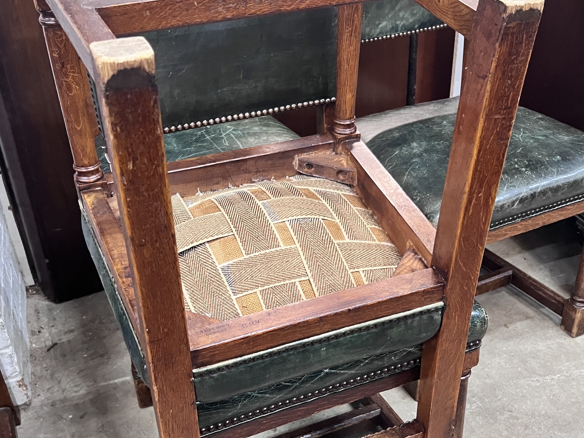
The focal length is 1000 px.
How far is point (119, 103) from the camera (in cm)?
100.6
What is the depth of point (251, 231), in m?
1.397
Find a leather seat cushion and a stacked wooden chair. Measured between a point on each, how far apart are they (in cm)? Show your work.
Leather seat cushion: at (296, 356), depth ≈ 124.9 cm
Stacked wooden chair: at (281, 260), depth ≈ 135.7 cm
Offset in the image plane ≈ 12.0 cm
Depth offset = 135.7 − 124.9 = 10.8 cm
Distance = √(offset in the image plane² + depth offset²) = √(12.0² + 10.8²) = 16.1 cm
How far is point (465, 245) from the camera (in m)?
1.248
